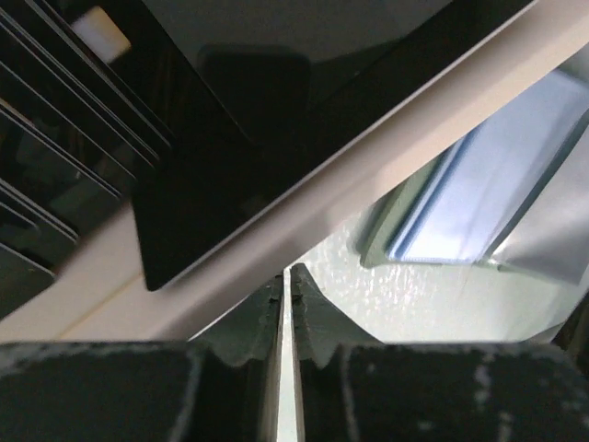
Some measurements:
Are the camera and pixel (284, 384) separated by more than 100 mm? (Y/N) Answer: Y
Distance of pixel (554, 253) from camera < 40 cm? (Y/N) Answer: Y
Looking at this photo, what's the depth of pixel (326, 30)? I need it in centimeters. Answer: Approximately 11.2 cm
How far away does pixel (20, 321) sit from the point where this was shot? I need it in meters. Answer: Approximately 0.115 m
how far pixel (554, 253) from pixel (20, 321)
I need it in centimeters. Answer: Approximately 26.5 cm
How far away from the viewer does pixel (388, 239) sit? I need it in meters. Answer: Approximately 0.179 m
